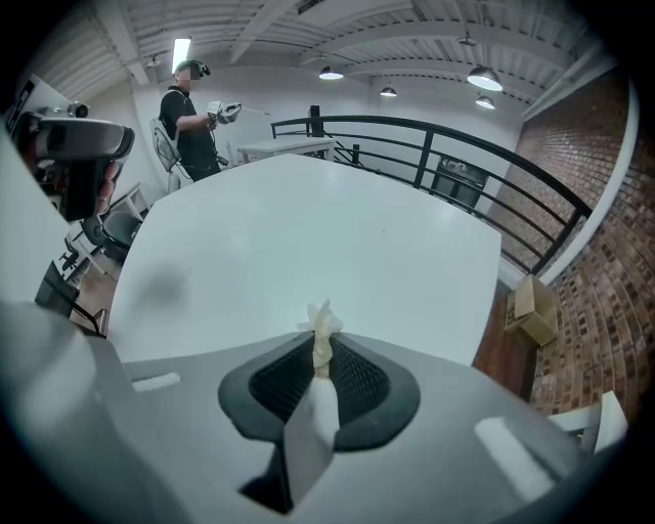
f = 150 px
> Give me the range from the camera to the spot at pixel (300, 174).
The spot at pixel (300, 174) sits about 37.0 centimeters away.
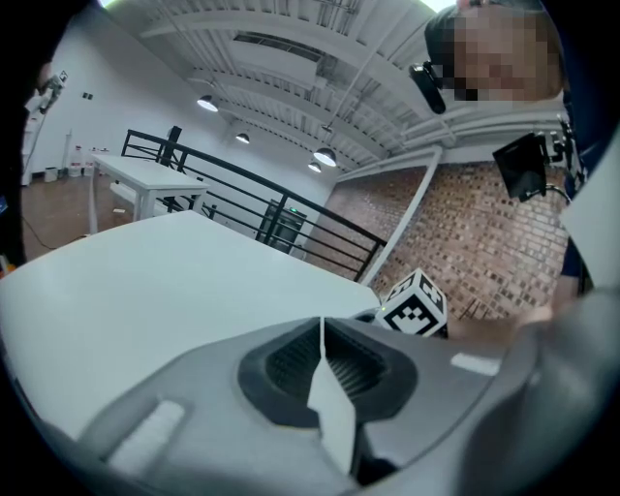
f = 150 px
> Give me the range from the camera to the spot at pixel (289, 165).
The spot at pixel (289, 165) sits about 431.9 centimeters away.
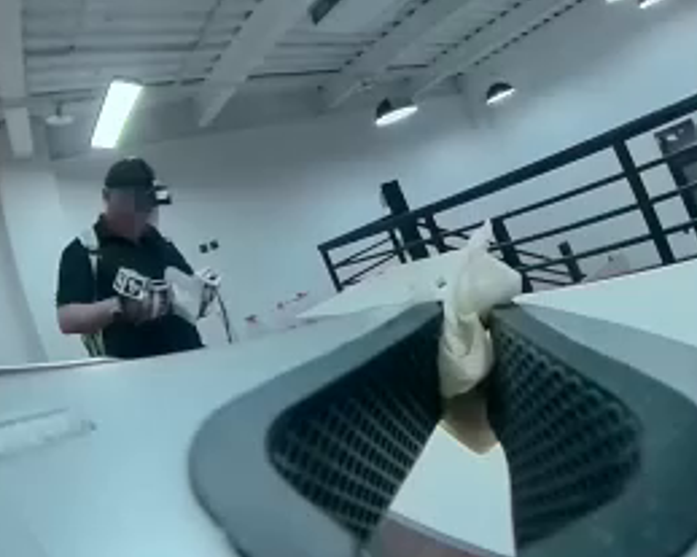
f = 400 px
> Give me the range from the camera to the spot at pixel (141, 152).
The spot at pixel (141, 152) sits about 410.2 centimeters away.
